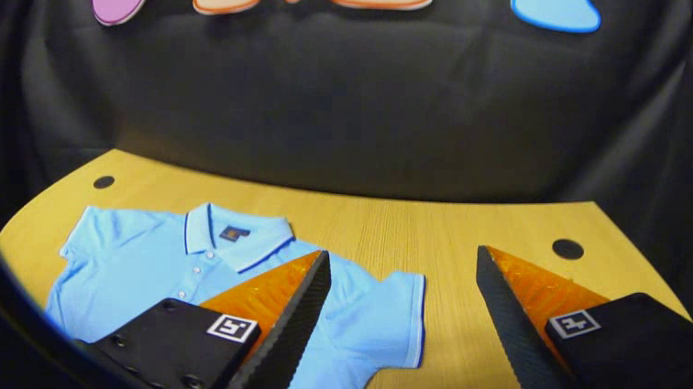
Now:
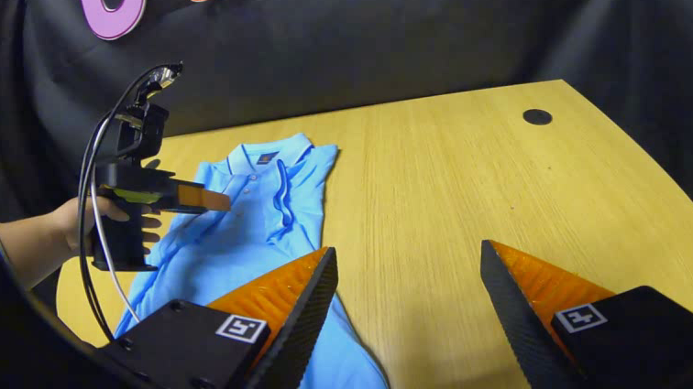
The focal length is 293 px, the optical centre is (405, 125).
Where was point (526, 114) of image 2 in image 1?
[555, 244]
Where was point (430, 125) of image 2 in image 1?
[440, 241]
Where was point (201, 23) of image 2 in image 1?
[199, 41]
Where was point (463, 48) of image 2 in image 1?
[500, 151]
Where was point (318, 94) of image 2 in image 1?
[312, 168]
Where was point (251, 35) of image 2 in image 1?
[251, 75]
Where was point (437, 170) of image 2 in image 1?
[442, 308]
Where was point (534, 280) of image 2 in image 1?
on the gripper
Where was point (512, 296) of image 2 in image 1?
on the gripper
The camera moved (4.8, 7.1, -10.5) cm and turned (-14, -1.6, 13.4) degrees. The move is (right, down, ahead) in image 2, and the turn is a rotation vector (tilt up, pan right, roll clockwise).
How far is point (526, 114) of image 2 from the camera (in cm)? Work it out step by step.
Same point in image 1: (555, 244)
Lens distortion: too large to triangulate
Depth ≈ 50.5 cm
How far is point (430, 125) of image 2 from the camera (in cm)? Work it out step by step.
Same point in image 1: (440, 241)
Lens distortion: too large to triangulate
Depth ≈ 51.5 cm
